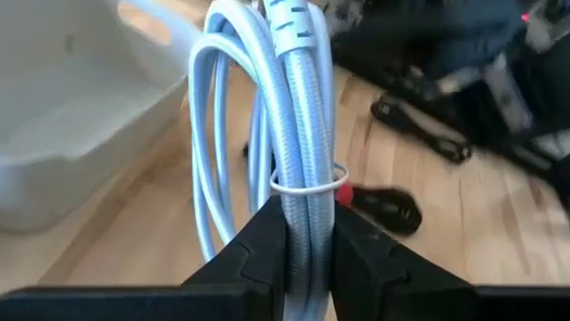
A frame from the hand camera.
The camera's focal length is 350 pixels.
### Measure the point at column 146, row 139 to the point at column 559, row 113, straight line.
(1) 8.8cm (2) 46.9cm (3) 26.9cm (4) 15.4cm
3

### Determine whether the point at column 8, row 18 or the point at column 312, row 292 is closer to the camera.
(1) the point at column 8, row 18 (2) the point at column 312, row 292
2

### Quick one: depth of the point at column 364, row 137?
(1) 25.9cm (2) 43.6cm (3) 124.0cm (4) 73.5cm
2

### farther from camera: the point at column 565, row 246 or the point at column 164, row 41?
(1) the point at column 565, row 246 (2) the point at column 164, row 41
1

### Camera distance of the point at column 559, row 113?
(1) 6.3cm (2) 9.9cm (3) 15.7cm
3

### How far off is the point at column 146, row 139 from whoever took this picture?
(1) 118.4cm (2) 58.2cm (3) 28.6cm (4) 241.1cm
3

### Give an estimate of the distance between the point at column 312, row 292 and the point at column 164, row 41.
(1) 28.9cm (2) 13.8cm
1

